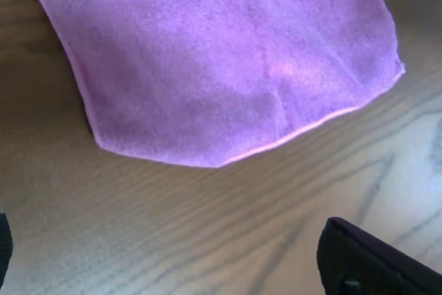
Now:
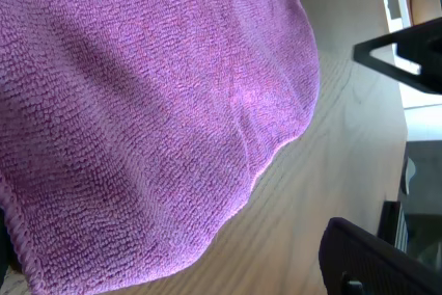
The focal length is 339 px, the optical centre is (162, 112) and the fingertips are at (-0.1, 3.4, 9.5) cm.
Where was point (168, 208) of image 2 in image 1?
[187, 124]
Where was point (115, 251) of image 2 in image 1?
[139, 133]
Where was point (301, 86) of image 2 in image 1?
[362, 63]
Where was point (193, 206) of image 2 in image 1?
[208, 127]
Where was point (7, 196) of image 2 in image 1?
[88, 98]
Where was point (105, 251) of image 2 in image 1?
[134, 132]
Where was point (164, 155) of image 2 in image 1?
[193, 98]
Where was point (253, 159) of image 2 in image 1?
[291, 117]
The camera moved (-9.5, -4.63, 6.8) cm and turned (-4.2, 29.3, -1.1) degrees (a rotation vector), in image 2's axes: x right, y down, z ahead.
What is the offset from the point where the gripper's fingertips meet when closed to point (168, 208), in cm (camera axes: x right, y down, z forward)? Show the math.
In image 1: (187, 124)
Lens distortion: small
Corrected for the turn = (187, 124) rotated by (4.2, -29.3, 1.1) degrees = (3, 97)
Parallax in x = 3 - 168 = -165 px
Pixels from centre = 3 - 162 = -159 px
Depth = (focal length × move right - pixels from centre × move ahead) / parallax = (339 × (-9.5) - (-159) × 6.8) / (-165) = (-3220.5 - (-1081.2)) / (-165) = -2139.3 / (-165) = 13.0 cm
Right of the camera = (x - centre x) × depth / focal length = (168 - 162) × 13.0 / 339 = 0.2 cm
Down from the camera = (y - centre y) × depth / focal length = (208 - 112) × 13.0 / 339 = 3.7 cm
Offset = (right, down, depth) - fingertips = (0.2, 3.7, 13.0) - (-0.1, 3.4, 9.5) = (0.3, 0.3, 3.5) cm
Is that point where the fingertips would close? no
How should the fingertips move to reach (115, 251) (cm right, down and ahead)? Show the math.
In image 1: (139, 133)
Lens distortion: small
Corrected for the turn = (139, 133) rotated by (4.2, -29.3, 1.1) degrees = (-60, 107)
Parallax in x = -60 - 115 = -175 px
Pixels from centre = -60 - 162 = -222 px
Depth = (focal length × move right - pixels from centre × move ahead) / parallax = (339 × (-9.5) - (-222) × 6.8) / (-175) = (-3220.5 - (-1509.6)) / (-175) = -1710.9 / (-175) = 9.8 cm
Right of the camera = (x - centre x) × depth / focal length = (115 - 162) × 9.8 / 339 = -1.4 cm
Down from the camera = (y - centre y) × depth / focal length = (251 - 112) × 9.8 / 339 = 4.0 cm
Offset = (right, down, depth) - fingertips = (-1.4, 4.0, 9.8) - (-0.1, 3.4, 9.5) = (-1.3, 0.6, 0.3) cm
Is that point where the fingertips would close? yes
